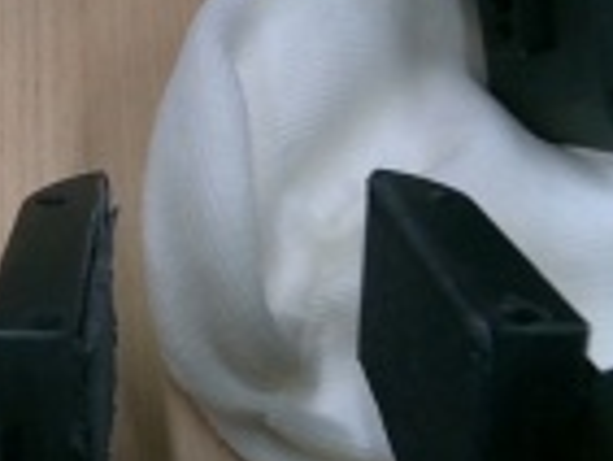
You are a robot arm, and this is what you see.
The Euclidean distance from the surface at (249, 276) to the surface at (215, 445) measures 0.9 inches.
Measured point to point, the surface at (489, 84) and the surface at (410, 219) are 2.5 inches apart.
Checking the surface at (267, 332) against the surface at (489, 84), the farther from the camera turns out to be the surface at (489, 84).
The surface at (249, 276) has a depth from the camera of 4.7 inches.
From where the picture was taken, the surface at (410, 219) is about 3.4 inches away.
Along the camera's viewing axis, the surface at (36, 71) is 5.5 inches out.
